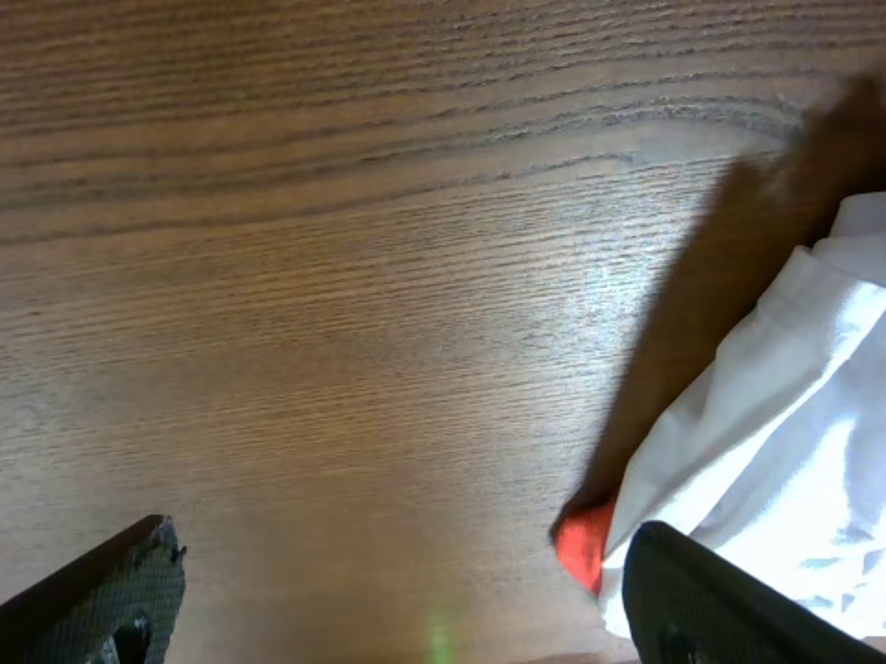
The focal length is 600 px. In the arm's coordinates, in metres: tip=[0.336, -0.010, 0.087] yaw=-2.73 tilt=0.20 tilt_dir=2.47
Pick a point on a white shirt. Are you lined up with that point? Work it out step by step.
White shirt: at (851, 425)
Spot straight below the gripper: (374, 264)
Error right in the picture ~ 0.134 m
Error up in the picture ~ -0.036 m
Picture right, in the arm's axes = (cos(yaw), sin(yaw)) = (cos(-2.73), sin(-2.73)) = (-0.916, -0.400)
Picture up, in the arm's axes = (-sin(yaw), cos(yaw)) = (0.400, -0.916)
Move = error right * picture right + error up * picture up = 0.134 * (-0.916, -0.400) + (-0.036) * (0.400, -0.916) = (-0.137, -0.021) m
New position = tip + move = (0.336, -0.010) + (-0.137, -0.021) = (0.199, -0.031) m
Distance to move = sqrt((-0.137)**2 + (-0.021)**2) = 0.139 m
Lined up (within 0.02 m)? 0.139 >= 0.02, so no
